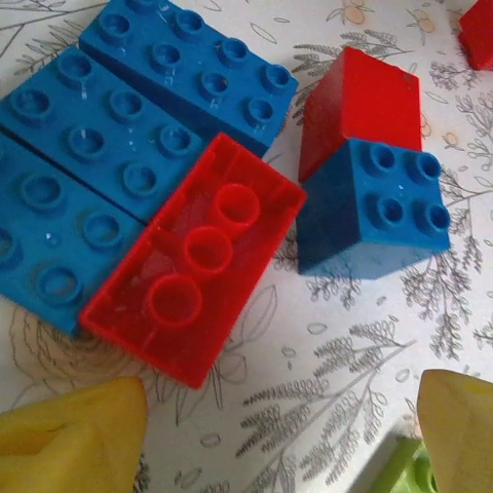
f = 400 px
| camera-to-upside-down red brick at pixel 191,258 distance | 11 centimetres |
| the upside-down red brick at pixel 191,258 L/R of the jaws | left |
